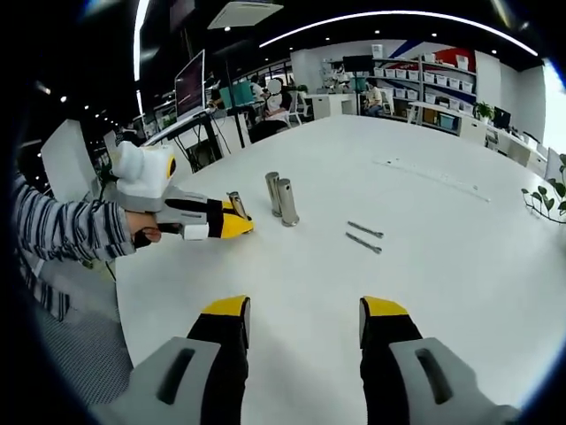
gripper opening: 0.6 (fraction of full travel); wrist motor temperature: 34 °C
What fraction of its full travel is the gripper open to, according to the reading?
The gripper is open to 0.6 of its full travel.

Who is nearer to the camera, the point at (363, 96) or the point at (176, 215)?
the point at (176, 215)

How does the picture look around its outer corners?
Dark, with fisheye-style vignetting.

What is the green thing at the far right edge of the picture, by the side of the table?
It's a leafy green plant.

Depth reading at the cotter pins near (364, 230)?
23.1 centimeters

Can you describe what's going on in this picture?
Someone in a striped sleeve is holding a yellow-tipped gripper over a white table, next to some metal cylinders. Two small metal pins lie nearby on the tabletop. Behind the table is an open office with desks, shelves and people.

